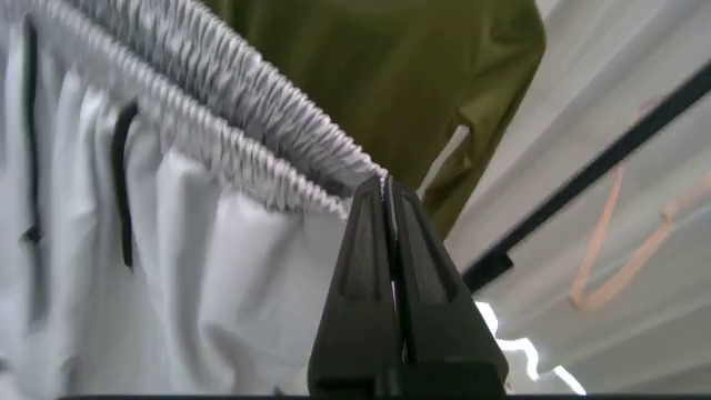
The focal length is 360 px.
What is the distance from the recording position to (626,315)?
112.6cm

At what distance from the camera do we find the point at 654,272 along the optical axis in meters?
1.020

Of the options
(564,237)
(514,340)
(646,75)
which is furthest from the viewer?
(514,340)

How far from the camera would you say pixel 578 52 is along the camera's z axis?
0.853 metres

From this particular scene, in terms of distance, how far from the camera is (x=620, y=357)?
1.206m

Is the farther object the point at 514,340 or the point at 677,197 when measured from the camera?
the point at 514,340

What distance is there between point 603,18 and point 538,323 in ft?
3.331

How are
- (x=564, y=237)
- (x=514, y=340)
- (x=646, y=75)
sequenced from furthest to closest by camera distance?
(x=514, y=340)
(x=564, y=237)
(x=646, y=75)

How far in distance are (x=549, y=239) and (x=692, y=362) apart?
0.553 m

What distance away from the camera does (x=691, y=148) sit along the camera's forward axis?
847 millimetres

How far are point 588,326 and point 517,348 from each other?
11.74 inches

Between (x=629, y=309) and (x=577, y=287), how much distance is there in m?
0.150

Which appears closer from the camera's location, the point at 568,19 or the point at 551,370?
the point at 568,19

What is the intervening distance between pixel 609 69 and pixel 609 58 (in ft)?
0.083

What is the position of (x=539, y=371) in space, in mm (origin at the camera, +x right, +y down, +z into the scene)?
(724, 673, 1396)

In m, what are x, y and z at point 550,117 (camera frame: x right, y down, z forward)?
(0.523, -0.217, 0.956)

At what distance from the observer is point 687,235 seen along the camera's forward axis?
3.065 ft

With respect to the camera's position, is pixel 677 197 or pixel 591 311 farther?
pixel 591 311

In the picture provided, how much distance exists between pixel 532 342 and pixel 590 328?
22.9 centimetres

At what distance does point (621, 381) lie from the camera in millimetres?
1251

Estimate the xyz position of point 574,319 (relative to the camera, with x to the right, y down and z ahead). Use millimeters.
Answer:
(759, 414, 1231)

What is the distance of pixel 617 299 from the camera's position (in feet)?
3.666

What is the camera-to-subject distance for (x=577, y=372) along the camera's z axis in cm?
133.8
